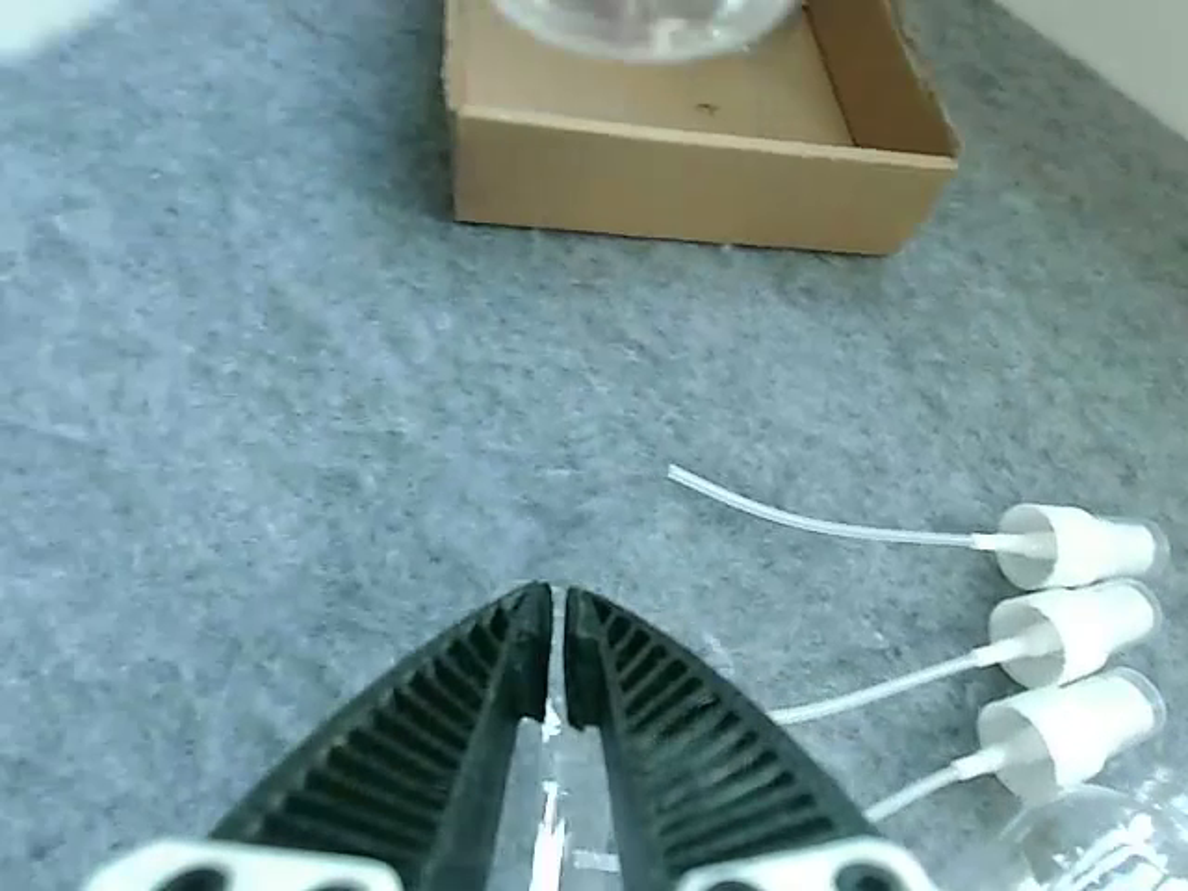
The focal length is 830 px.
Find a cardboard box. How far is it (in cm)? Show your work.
Pixel: (761, 158)
Opposite edges: (453, 127), (949, 127)
Apparent size = 949 - 453 = 496 px
Physical size ≈ 15.4 cm
Distance from the camera = focal length · physical size / apparent size = 830 · 15.4 / 496 = 25.8 cm
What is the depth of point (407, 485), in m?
0.211
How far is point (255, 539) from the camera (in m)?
0.197
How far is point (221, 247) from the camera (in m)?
0.236
